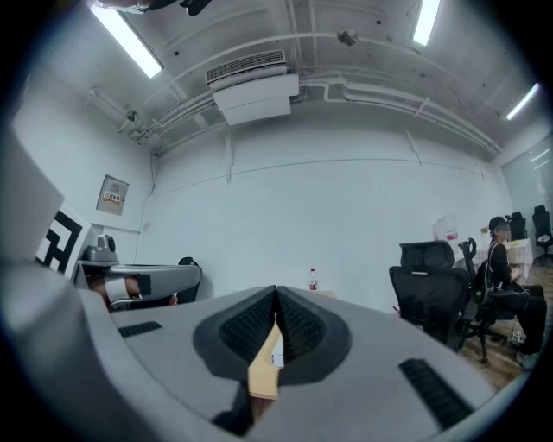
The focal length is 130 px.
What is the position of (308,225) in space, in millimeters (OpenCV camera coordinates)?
(303, 23, 1298)

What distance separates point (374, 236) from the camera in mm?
1162

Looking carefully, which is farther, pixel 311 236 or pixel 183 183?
pixel 183 183

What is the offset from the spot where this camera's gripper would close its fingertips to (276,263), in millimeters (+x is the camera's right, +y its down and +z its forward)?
(-13, 353, 1172)

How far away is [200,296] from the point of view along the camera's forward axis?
1.35 m

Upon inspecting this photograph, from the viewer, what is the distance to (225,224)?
4.780 ft

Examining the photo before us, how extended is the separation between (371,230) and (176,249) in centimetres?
241.0

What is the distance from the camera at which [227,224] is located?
145.5cm

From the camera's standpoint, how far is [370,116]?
1444 mm

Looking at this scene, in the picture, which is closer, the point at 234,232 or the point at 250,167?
the point at 234,232

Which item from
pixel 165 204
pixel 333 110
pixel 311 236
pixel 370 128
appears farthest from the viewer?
pixel 165 204

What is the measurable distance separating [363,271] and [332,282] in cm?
33.5

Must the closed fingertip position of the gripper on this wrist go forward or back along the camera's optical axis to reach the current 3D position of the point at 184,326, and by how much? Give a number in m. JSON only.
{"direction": "back", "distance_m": 0.061}

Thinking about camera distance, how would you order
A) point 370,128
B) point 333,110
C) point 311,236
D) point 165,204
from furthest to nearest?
point 165,204, point 333,110, point 370,128, point 311,236

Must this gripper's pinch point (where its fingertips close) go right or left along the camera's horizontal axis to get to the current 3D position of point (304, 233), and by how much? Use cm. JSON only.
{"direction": "right", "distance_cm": 26.4}

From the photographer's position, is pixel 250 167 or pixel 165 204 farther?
pixel 165 204

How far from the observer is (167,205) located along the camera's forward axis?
171.8cm

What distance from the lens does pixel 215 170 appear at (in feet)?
5.39

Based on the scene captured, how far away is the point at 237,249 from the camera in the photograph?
1378 mm

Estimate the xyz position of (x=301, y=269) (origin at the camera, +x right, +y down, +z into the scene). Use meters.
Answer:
(0.217, 0.455, 1.229)

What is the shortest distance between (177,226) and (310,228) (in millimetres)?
1793

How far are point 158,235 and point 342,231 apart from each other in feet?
8.52

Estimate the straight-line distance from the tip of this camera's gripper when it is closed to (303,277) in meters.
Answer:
1.23

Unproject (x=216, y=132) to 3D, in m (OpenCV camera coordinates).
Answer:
(-1.050, -1.532, 1.809)

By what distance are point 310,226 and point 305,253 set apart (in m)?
0.27

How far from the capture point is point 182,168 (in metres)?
1.79

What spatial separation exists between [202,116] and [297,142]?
1652 millimetres
